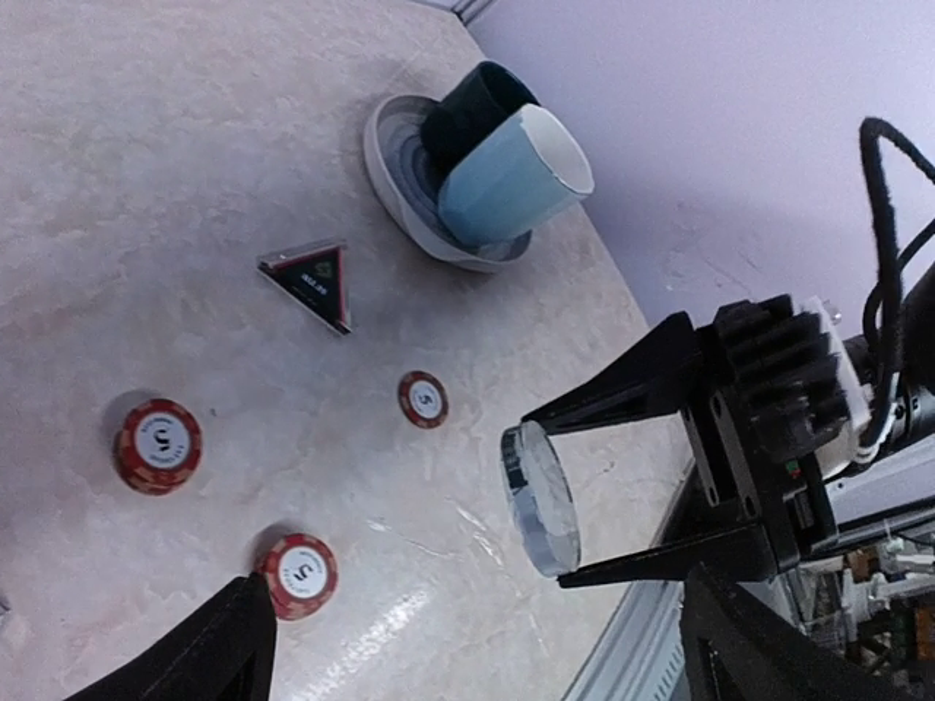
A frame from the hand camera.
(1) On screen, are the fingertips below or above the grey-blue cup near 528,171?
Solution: In the shot, the fingertips are below the grey-blue cup near 528,171.
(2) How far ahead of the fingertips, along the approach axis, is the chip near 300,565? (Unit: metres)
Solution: Roughly 0.099 metres.
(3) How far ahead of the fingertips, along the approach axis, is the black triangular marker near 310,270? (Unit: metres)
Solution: Roughly 0.241 metres.
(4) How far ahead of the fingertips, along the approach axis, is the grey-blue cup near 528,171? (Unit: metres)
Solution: Roughly 0.299 metres.
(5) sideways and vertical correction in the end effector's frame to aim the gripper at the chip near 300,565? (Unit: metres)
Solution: The alignment correction needed for the chip near 300,565 in gripper coordinates is 0.084 metres to the left and 0.109 metres down.
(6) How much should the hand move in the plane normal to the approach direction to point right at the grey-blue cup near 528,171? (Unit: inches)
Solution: Go 1.6 inches to the right and 1.9 inches up.
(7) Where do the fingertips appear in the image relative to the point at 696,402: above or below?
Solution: In the image, the fingertips are below the point at 696,402.
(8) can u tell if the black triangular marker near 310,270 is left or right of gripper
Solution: I'm going with left.
